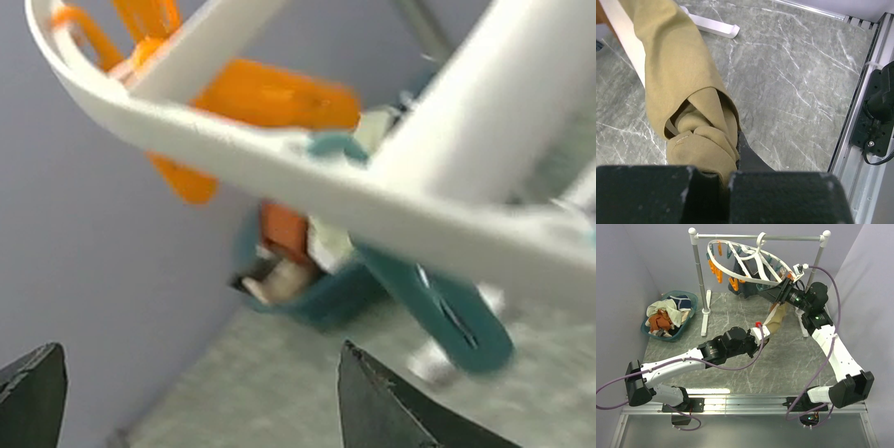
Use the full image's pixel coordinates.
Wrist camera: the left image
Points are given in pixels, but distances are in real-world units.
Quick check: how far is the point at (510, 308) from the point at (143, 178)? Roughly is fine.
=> approximately 45 cm
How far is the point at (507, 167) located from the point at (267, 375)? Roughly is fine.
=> approximately 70 cm
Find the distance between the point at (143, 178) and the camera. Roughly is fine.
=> approximately 81 cm
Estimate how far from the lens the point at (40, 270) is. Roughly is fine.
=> approximately 78 cm
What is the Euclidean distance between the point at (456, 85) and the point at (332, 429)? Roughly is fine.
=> approximately 59 cm
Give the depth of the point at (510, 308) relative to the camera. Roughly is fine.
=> approximately 63 cm
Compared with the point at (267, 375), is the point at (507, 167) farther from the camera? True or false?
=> false
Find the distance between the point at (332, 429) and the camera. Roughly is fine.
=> approximately 66 cm
